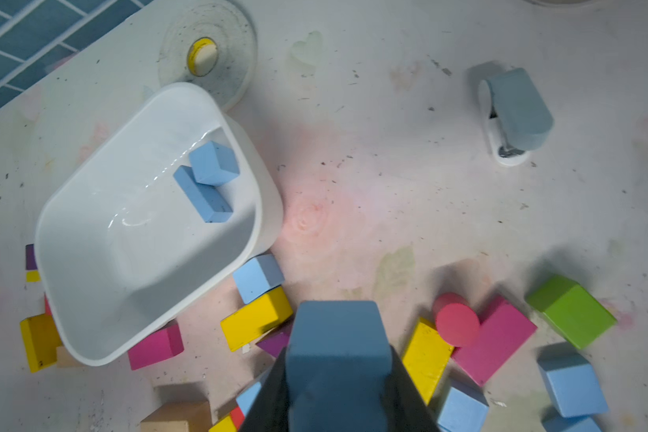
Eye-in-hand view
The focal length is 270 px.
length the yellow block at 266,312 please
(Unit: cm) A rough figure will do.
Answer: 6 cm
Check whether the width of the yellow block at 266,312 is under 1.2 cm.
Answer: no
Which is nearest the camera out of the yellow block at 266,312 and the cube at 574,312?
Answer: the cube
Tell me the distance from the camera to the blue block at 208,202. (Unit: cm) A rough figure will do.
Answer: 26 cm
